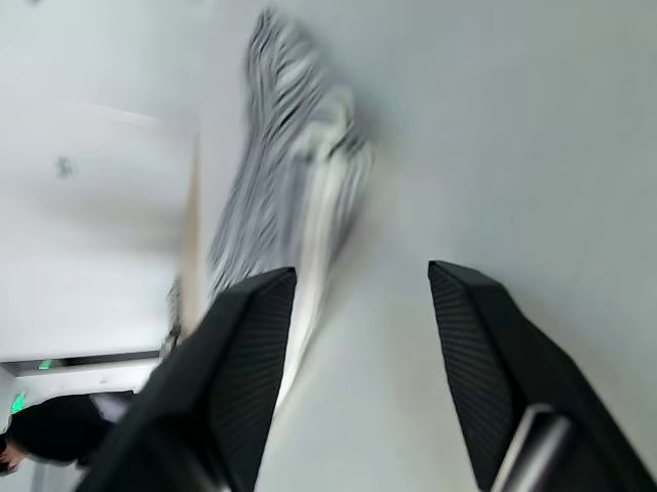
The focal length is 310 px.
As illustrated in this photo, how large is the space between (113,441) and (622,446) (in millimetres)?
73

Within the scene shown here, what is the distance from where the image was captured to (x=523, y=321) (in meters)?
0.061

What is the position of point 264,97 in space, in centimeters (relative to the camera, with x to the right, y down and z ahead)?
(-4.3, -9.7, 18.1)

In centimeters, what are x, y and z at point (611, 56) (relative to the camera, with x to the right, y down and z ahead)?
(7.6, -5.7, 8.4)

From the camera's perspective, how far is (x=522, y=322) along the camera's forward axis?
0.200 feet

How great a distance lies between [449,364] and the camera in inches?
3.10

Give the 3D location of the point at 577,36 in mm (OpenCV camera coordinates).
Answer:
(71, -68, 91)

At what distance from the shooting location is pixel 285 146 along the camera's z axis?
0.491 feet

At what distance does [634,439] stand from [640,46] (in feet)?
0.329

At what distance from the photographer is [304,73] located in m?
0.158

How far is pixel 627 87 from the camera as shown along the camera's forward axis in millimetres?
81

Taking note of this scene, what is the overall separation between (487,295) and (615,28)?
86mm

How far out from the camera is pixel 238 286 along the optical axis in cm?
7.5

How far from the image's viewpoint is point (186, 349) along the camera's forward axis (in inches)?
2.36

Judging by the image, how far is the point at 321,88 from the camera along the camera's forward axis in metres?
0.145

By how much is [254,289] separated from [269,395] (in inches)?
1.06
